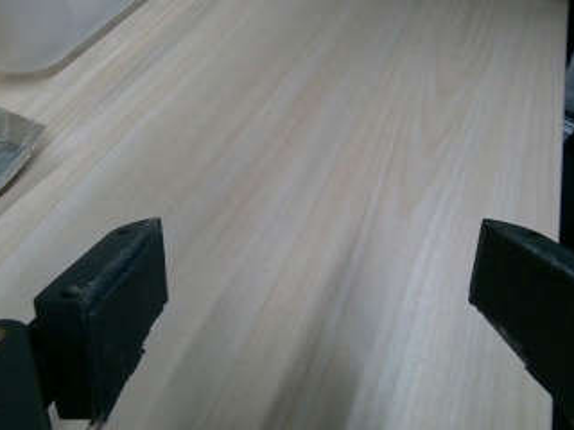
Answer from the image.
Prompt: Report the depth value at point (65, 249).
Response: Roughly 13.2 cm

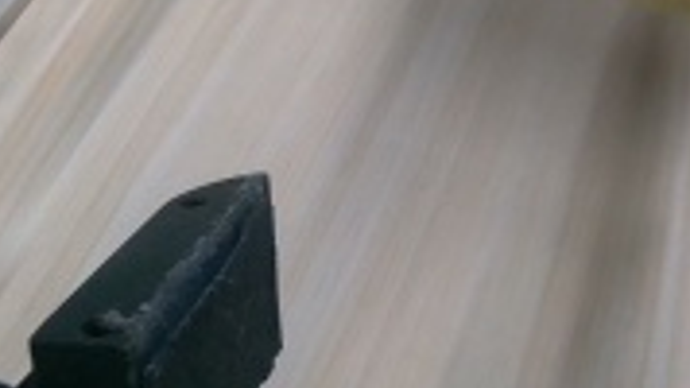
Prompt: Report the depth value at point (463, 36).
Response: Roughly 18.9 cm

